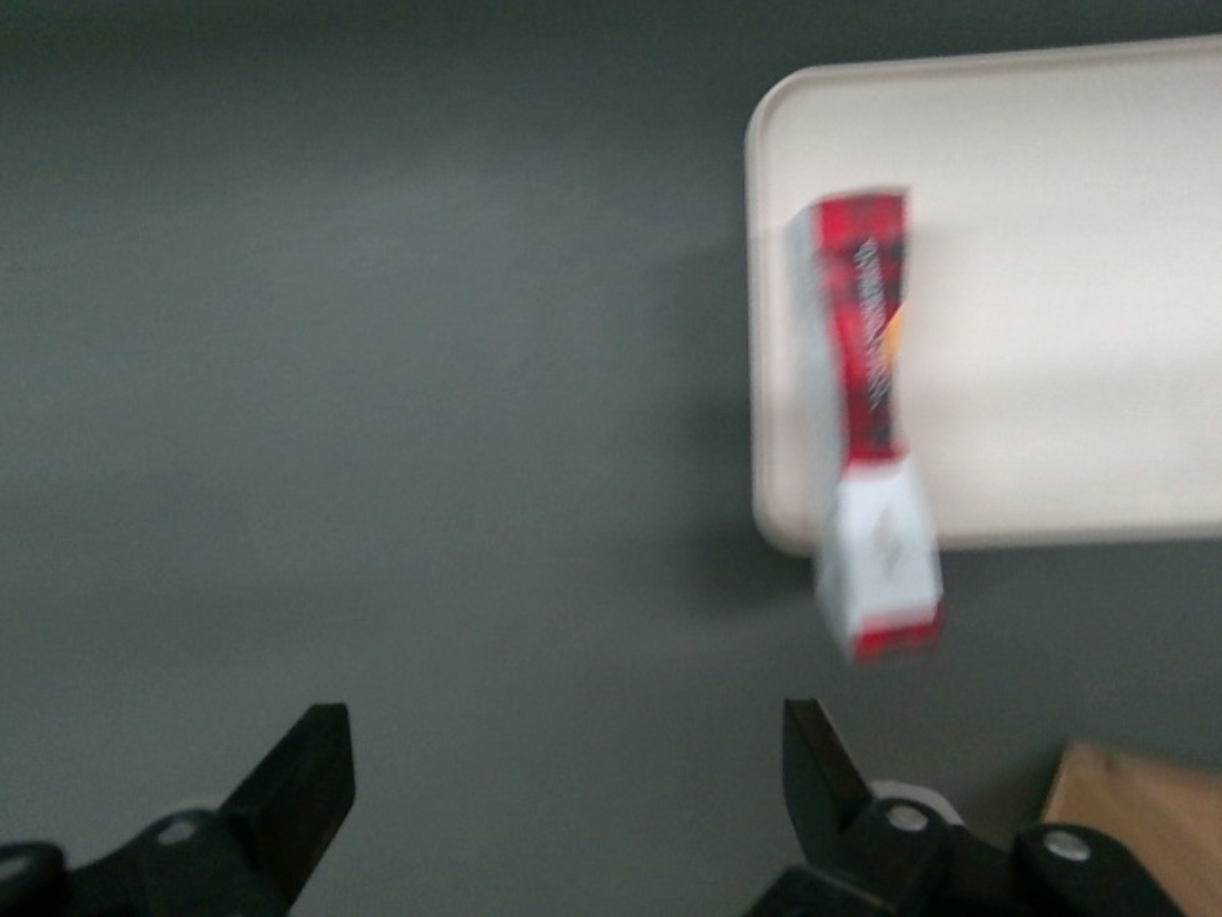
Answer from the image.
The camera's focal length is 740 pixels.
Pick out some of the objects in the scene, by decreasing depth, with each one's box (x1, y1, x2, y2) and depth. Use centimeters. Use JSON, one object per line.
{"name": "brown wooden block", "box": [1043, 743, 1222, 917], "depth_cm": 44.5}
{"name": "white rectangular tray", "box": [747, 38, 1222, 554], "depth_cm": 42.6}

